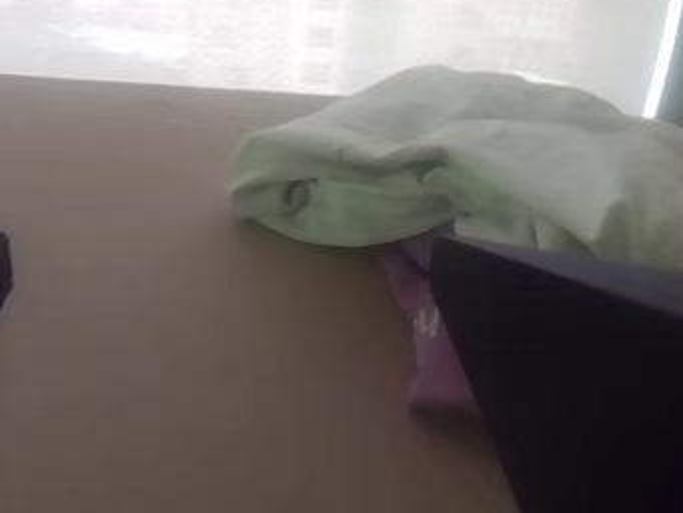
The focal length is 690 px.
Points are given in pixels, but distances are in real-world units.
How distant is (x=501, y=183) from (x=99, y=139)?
284 millimetres

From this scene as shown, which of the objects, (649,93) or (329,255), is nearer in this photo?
(329,255)

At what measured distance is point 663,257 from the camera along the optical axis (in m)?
0.235

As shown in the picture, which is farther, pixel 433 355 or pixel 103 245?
pixel 103 245

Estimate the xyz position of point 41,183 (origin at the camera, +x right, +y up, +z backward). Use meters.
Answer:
(-0.176, 0.038, -0.379)

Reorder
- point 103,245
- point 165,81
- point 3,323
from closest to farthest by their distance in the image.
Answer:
point 3,323, point 103,245, point 165,81

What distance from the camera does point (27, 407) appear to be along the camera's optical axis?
24.3 centimetres

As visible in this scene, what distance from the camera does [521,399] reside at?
0.088 m

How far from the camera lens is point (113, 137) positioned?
17.47 inches

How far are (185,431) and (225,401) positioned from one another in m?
0.022

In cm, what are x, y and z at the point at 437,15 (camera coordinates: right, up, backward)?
(11.4, 26.7, -74.1)

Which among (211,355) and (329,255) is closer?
(211,355)

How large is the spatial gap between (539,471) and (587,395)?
0.016m

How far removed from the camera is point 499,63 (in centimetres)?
78.1

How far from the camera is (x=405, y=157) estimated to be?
0.304m

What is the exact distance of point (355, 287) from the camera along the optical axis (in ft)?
1.128

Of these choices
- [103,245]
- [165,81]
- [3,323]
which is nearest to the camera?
[3,323]

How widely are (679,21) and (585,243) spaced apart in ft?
2.228

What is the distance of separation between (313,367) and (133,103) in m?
0.294

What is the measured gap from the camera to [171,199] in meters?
0.388

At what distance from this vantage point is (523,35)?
764 millimetres

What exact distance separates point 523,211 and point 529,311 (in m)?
0.190

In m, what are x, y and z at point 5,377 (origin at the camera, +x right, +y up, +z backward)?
(-0.131, -0.055, -0.253)
